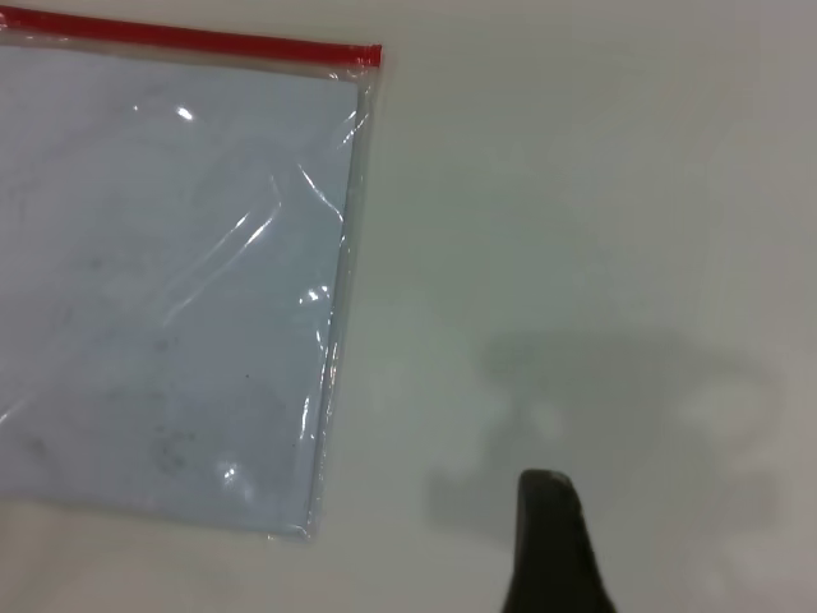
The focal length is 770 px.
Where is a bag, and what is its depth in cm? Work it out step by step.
Location: (167, 282)
Opposite edges: (141, 512), (191, 30)
Span in the image = √((191 - 141)² + (512 - 30)²) = 485 px
True span ≈ 23.6 cm
Depth = focal length × true span / span in the image = 770 × 23.6 / 485 = 37.5 cm
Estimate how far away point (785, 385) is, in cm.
36.5
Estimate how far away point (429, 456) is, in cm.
36.6
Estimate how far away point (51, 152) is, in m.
0.39
